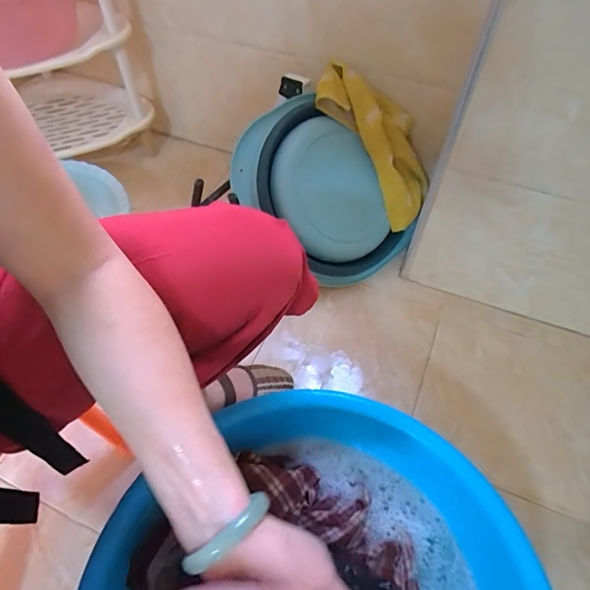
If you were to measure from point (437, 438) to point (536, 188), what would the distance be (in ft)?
1.296

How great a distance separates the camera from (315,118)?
78.1 cm

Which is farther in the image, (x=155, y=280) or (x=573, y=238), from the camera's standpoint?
(x=573, y=238)

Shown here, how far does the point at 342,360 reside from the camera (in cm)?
79.2

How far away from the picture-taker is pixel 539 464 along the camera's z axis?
67.7 centimetres

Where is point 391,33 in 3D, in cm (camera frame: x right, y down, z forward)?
(17.4, -47.4, 77.7)

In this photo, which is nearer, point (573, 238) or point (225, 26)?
point (573, 238)

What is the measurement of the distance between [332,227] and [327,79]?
264 mm

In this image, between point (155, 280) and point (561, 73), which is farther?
point (561, 73)

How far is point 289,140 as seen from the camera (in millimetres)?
779

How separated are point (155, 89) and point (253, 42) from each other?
0.316 meters

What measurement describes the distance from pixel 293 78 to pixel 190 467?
753mm

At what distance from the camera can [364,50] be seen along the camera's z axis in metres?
0.821

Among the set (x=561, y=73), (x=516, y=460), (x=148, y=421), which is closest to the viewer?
(x=148, y=421)

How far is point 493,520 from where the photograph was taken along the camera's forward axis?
1.634 feet

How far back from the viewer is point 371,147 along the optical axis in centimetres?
80.2

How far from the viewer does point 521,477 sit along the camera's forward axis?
2.216ft

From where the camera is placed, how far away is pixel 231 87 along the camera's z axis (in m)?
0.985

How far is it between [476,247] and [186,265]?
1.944 ft

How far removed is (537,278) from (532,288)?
2.6 centimetres

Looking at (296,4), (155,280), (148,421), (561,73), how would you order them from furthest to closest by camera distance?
(296,4) > (561,73) > (155,280) > (148,421)

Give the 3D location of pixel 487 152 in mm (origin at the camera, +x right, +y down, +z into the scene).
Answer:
(289, -213, 645)

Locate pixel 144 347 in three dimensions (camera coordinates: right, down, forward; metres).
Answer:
(-0.107, 0.037, 0.298)
